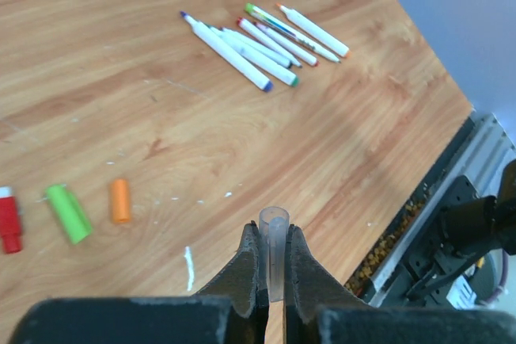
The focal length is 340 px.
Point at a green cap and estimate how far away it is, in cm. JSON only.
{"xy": [75, 222], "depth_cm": 22.5}
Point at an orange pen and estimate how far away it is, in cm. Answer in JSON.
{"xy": [122, 217], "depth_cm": 24.2}
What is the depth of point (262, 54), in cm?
35.7
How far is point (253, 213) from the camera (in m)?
0.306
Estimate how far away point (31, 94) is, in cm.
24.3
